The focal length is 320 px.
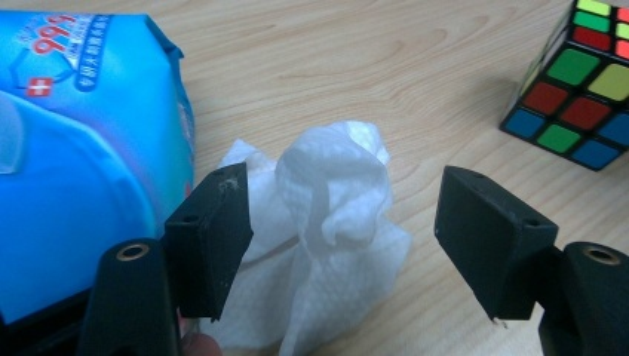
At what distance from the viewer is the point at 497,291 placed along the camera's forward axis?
71 mm

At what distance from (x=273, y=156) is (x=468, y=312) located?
110 millimetres

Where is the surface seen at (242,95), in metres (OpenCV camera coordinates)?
(-0.043, -0.049, 0.191)

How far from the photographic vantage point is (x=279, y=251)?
4.69 inches

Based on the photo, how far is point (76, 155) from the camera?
0.09 m

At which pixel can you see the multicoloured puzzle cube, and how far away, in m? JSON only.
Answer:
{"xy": [582, 104], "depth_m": 0.153}

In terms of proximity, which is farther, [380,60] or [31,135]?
[380,60]

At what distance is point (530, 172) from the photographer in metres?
0.17

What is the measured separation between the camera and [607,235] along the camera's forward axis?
0.15 metres

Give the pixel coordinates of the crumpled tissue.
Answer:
(327, 223)

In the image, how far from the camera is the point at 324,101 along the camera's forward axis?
193mm

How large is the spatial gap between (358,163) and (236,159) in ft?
0.29

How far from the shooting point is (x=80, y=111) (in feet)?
0.31

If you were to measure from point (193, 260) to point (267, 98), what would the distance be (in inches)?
5.50

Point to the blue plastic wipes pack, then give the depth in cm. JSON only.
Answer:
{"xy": [70, 149], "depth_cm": 8.5}

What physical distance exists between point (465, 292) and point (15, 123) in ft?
0.53

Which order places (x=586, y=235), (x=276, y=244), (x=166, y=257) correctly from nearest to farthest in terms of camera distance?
(x=166, y=257)
(x=276, y=244)
(x=586, y=235)

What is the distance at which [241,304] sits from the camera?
10.6 centimetres

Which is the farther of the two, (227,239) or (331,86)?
(331,86)

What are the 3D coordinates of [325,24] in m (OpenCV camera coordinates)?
(0.008, -0.116, 0.243)
